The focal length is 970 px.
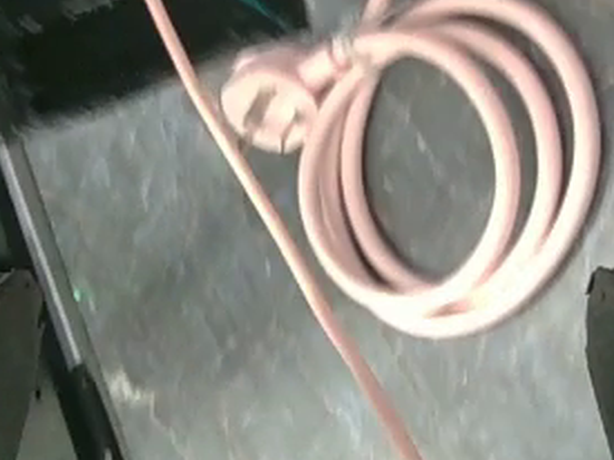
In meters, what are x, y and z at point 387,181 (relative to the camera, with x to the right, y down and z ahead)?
(0.027, -0.017, 0.329)

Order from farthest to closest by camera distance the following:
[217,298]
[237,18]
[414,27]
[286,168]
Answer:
[217,298], [286,168], [414,27], [237,18]

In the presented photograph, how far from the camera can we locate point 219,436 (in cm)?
39.2

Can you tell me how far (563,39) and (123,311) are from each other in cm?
24.6

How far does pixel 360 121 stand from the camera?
1.083ft

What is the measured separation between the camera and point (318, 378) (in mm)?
353

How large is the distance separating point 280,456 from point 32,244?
201mm

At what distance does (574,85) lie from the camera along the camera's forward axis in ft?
0.89

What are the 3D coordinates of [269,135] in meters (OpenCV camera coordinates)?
(-0.014, -0.034, 0.347)

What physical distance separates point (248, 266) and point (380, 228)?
69 millimetres

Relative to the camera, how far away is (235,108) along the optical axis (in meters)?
0.34

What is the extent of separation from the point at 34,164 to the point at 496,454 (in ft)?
0.99

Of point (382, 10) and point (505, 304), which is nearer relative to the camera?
point (505, 304)

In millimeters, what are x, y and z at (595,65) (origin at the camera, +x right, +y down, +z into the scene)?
(83, -47, 273)

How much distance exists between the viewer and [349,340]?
32.7cm

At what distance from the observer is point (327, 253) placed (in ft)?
1.07

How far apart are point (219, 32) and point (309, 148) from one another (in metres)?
0.09

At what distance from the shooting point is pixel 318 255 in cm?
35.2

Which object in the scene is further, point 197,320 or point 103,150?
point 103,150

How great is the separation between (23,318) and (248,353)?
240 mm

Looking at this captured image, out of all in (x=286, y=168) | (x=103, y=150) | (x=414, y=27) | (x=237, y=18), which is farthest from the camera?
(x=103, y=150)

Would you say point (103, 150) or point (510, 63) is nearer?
point (510, 63)

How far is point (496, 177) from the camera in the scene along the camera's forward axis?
29.7 cm
